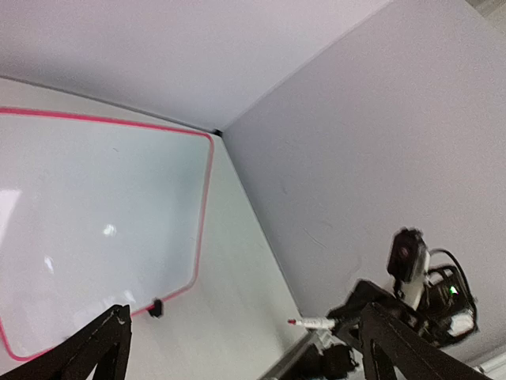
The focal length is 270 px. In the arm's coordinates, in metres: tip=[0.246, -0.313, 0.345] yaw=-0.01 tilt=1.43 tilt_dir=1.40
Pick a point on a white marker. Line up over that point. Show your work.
White marker: pixel (317, 324)
Going straight down, the gripper lands at: (47, 363)
Offset right in the picture ≈ 0.128 m
Offset up in the picture ≈ 0.048 m
Picture right, in the arm's axes = (cos(yaw), sin(yaw)) = (cos(-0.01), sin(-0.01)) = (1.000, -0.010)
Picture up, in the arm's axes = (-sin(yaw), cos(yaw)) = (0.010, 1.000)
Move = offset right · picture right + offset up · picture up = 0.128 · (1.000, -0.010) + 0.048 · (0.010, 1.000) = (0.128, 0.047) m
Goal = tip + move = (0.246, -0.313) + (0.128, 0.047) = (0.374, -0.266) m
Distance to move = √(0.128² + 0.047²) = 0.136 m
Lined up before moving (within 0.02 m)? 0.136 ≥ 0.02, so no
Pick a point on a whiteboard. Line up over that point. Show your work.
Whiteboard: pixel (103, 195)
Going straight down, the gripper lands at: (47, 363)
Offset right in the picture ≈ -0.047 m (measured in the arm's xy plane; from this camera angle, the point appears right of the landing spot)
Offset up in the picture ≈ 0.174 m
Picture right, in the arm's axes = (cos(yaw), sin(yaw)) = (cos(-0.01), sin(-0.01)) = (1.000, -0.010)
Picture up, in the arm's axes = (-sin(yaw), cos(yaw)) = (0.010, 1.000)
Move = offset right · picture right + offset up · picture up = -0.047 · (1.000, -0.010) + 0.174 · (0.010, 1.000) = (-0.045, 0.174) m
Goal = tip + move = (0.246, -0.313) + (-0.045, 0.174) = (0.201, -0.139) m
Distance to move = √((-0.045)² + 0.174²) = 0.180 m
Lined up before moving (within 0.02 m)? 0.180 ≥ 0.02, so no
